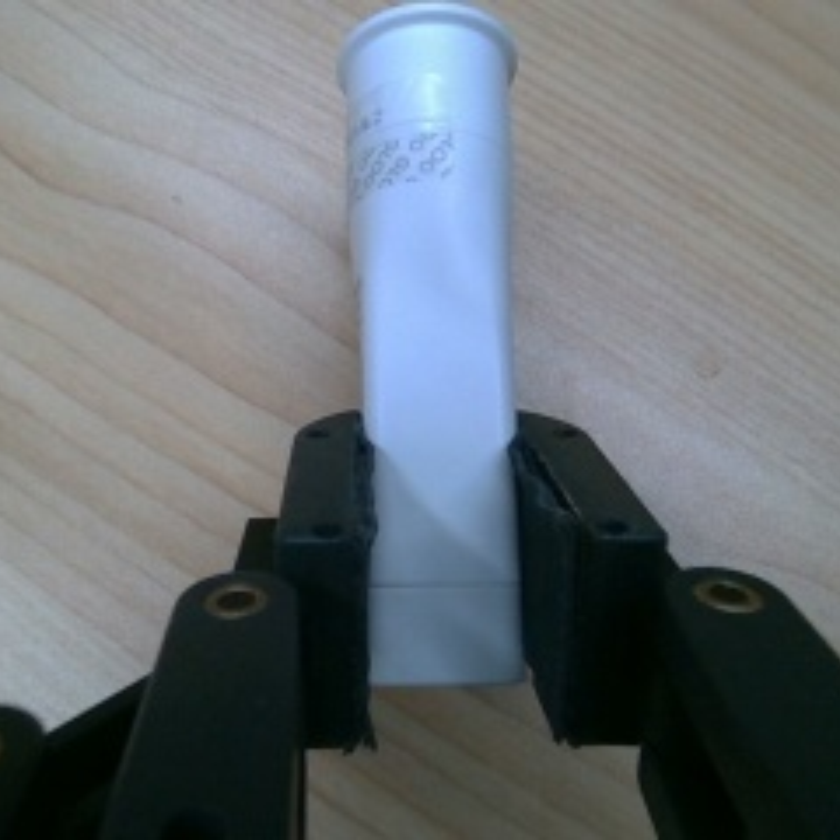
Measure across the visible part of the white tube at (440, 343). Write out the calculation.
Physical size ≈ 1.5 cm
Endpoints: (363, 345), (510, 343)
Size in the image = √((510 - 363)² + (345 - 343)²) = 147 px
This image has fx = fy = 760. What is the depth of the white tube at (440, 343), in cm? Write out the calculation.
Distance = focal length × physical size / size in the image = 760 × 1.5 / 147 = 7.8 cm
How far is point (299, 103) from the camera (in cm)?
14.5
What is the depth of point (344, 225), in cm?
13.9
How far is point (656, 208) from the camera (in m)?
0.142
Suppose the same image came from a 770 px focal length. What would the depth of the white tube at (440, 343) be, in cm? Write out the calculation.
Distance = focal length × physical size / size in the image = 770 × 1.5 / 147 = 7.9 cm
